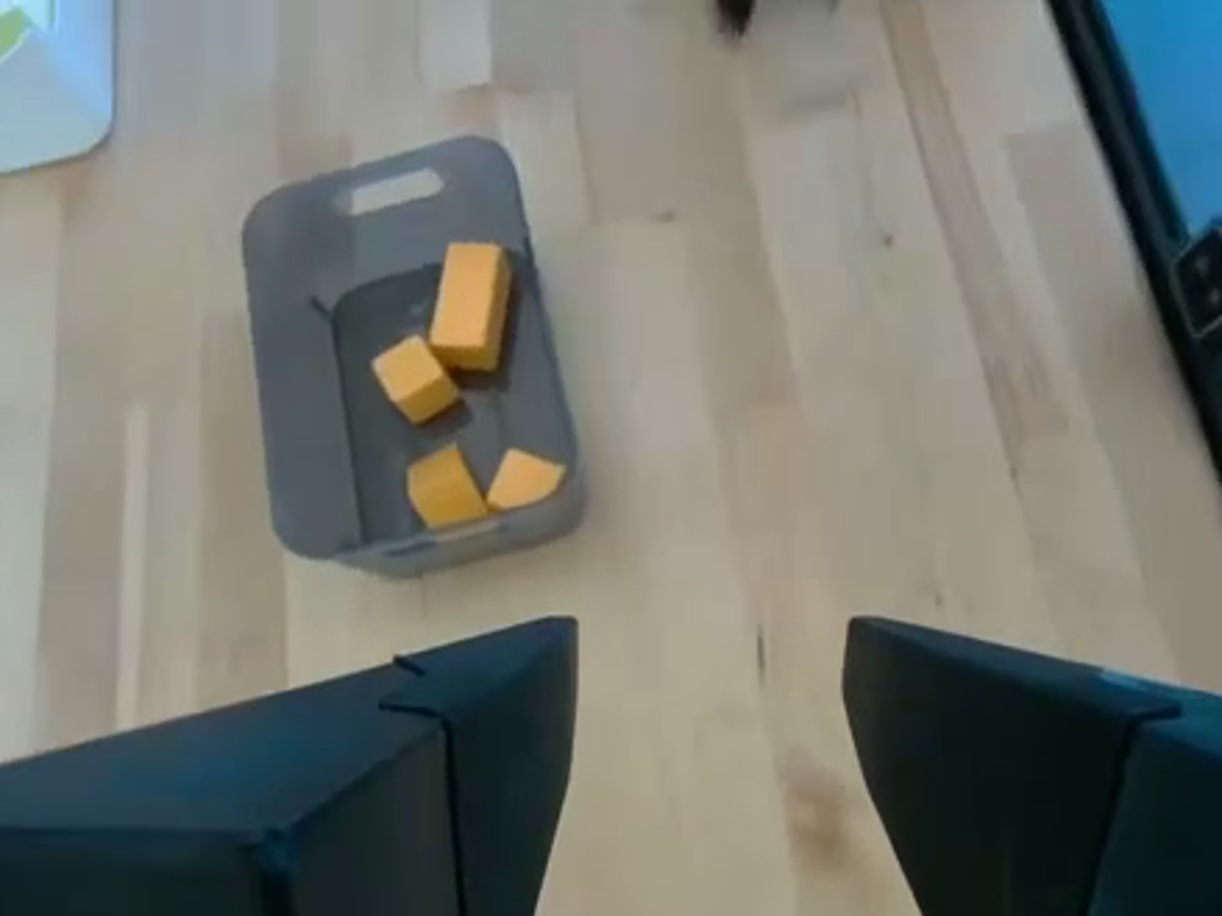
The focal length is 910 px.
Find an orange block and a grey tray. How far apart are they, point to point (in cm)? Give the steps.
Orange block: at (477, 268), depth ≈ 48.1 cm
Grey tray: at (340, 265), depth ≈ 50.7 cm
Gap in the image plane ≈ 8.2 cm
Depth gap = 50.7 - 48.1 = 2.6 cm
Distance = sqrt(gap in the image plane^2 + depth gap^2) = sqrt(8.2^2 + 2.6^2) = 8.6 cm
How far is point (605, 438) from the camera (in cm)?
48.2
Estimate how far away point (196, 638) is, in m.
0.47
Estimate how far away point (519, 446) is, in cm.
48.6
